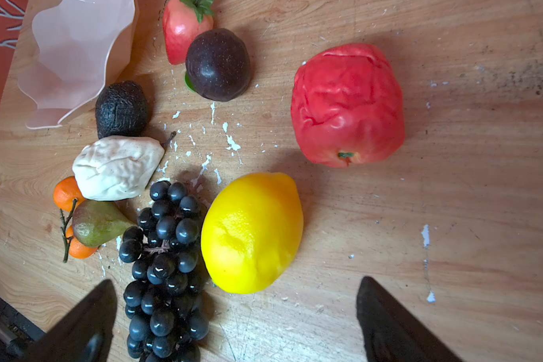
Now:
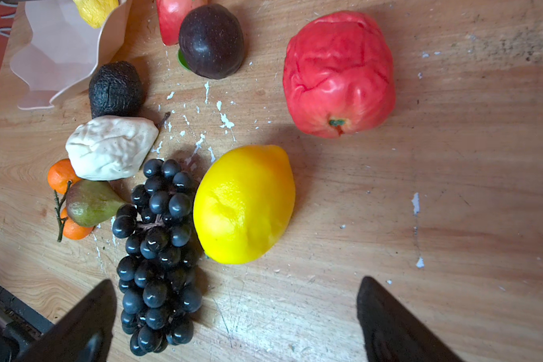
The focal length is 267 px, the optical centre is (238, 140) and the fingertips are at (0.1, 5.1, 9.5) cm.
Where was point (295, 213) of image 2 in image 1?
[303, 241]
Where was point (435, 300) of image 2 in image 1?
[446, 337]
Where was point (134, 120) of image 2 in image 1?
[140, 141]
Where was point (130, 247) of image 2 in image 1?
[136, 271]
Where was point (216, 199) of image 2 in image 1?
[225, 230]
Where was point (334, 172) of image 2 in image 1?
[342, 200]
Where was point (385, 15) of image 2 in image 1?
[392, 43]
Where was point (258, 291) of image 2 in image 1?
[265, 319]
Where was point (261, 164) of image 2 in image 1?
[269, 195]
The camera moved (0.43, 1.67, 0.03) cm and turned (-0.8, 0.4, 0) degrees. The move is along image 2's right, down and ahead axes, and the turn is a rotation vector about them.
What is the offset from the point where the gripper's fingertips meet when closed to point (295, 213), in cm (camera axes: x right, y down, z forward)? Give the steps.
In image 1: (303, 241)
Lens distortion: small, but non-square pixels can throw off triangulation
Depth by eye ≈ 21.1 cm
Right of the camera ≈ 4.6 cm
Down from the camera ≈ 5.4 cm
Offset = (right, down, depth) - fingertips = (4.6, 5.4, 21.1) - (0.1, 5.1, 9.5) = (4.5, 0.3, 11.6) cm
Would closing now pinch that exact spot? no
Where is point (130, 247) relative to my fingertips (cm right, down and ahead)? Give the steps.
In image 1: (136, 271)
Lens distortion: small
With the camera's turn undone = (136, 271) rotated by (0.8, -0.4, 0) degrees = (135, 267)
Parallax in y = 267 - 247 = 20 px
Pixels from centre = 267 - 140 = 127 px
Depth = (focal length · move down - pixels from centre · move ahead) / parallax = (267 · 1.67 - 127 · 0.03) / 20 = (445.89 - 3.81) / 20 = 442.08 / 20 = 22.1 cm
Right of the camera ≈ -8.9 cm
Down from the camera ≈ 8.2 cm
Offset = (right, down, depth) - fingertips = (-8.9, 8.2, 22.1) - (0.1, 5.1, 9.5) = (-9.0, 3.1, 12.6) cm
Would closing now pinch that exact spot? no
